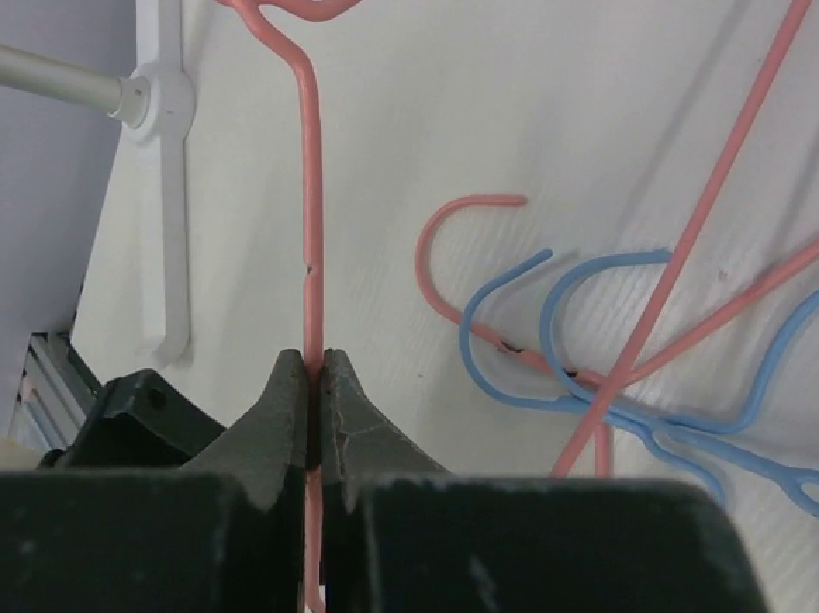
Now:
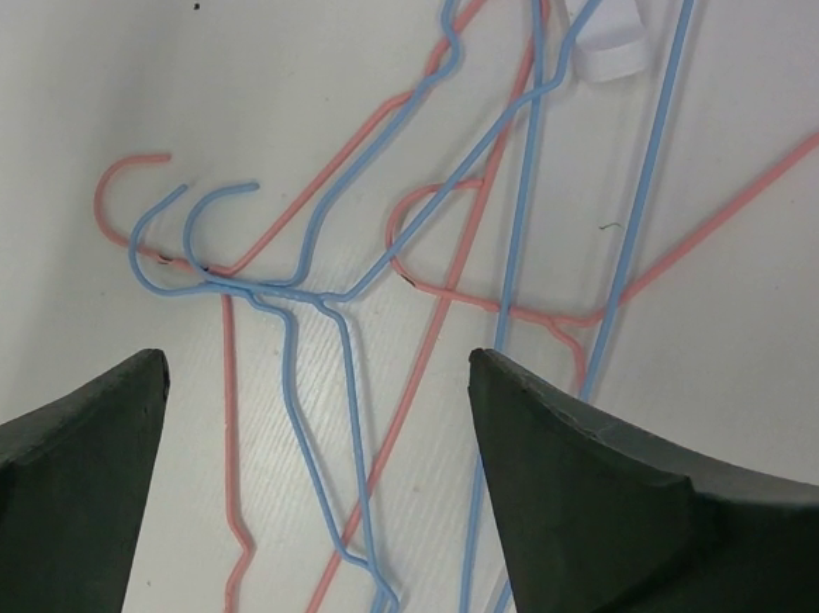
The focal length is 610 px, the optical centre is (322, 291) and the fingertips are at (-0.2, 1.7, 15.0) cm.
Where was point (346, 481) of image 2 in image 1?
out of view
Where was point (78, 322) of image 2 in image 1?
[384, 407]
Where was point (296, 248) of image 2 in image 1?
[740, 368]
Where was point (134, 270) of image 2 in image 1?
[464, 357]
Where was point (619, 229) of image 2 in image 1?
out of view
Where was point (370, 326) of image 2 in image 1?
out of view
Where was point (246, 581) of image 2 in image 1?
out of view
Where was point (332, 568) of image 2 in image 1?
out of view
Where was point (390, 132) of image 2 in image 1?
out of view
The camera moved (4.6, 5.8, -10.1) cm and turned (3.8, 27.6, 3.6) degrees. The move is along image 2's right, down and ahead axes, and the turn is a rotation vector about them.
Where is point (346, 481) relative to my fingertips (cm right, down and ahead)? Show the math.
In image 1: out of view, so can't triangulate
Depth by eye ~ 31.6 cm
Right of the camera = (x - centre x) * depth / focal length = (346 - 322) * 31.6 / 610 = 1.2 cm
Down from the camera = (y - centre y) * depth / focal length = (481 - 291) * 31.6 / 610 = 9.8 cm
Offset = (right, down, depth) - fingertips = (1.2, 9.8, 31.6) - (-0.2, 1.7, 15.0) = (1.4, 8.1, 16.6) cm
Between the fingers? no
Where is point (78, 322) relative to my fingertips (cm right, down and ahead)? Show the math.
In image 1: (384, 407)
Lens distortion: small
With the camera's turn undone = (384, 407) rotated by (-3.8, -27.6, -3.6) degrees = (86, 465)
Parallax in y = 465 - 322 = 143 px
Pixels from centre = 465 - 291 = 174 px
Depth = (focal length * move down - pixels from centre * move ahead) / parallax = (610 * 5.8 - 174 * (-10.1)) / 143 = (3538 - (-1757.4)) / 143 = 5295.4 / 143 = 37.0 cm
Right of the camera = (x - centre x) * depth / focal length = (78 - 322) * 37.0 / 610 = -14.8 cm
Down from the camera = (y - centre y) * depth / focal length = (322 - 291) * 37.0 / 610 = 1.9 cm
Offset = (right, down, depth) - fingertips = (-14.8, 1.9, 37.0) - (-0.2, 1.7, 15.0) = (-14.6, 0.2, 22.0) cm
Between the fingers? no
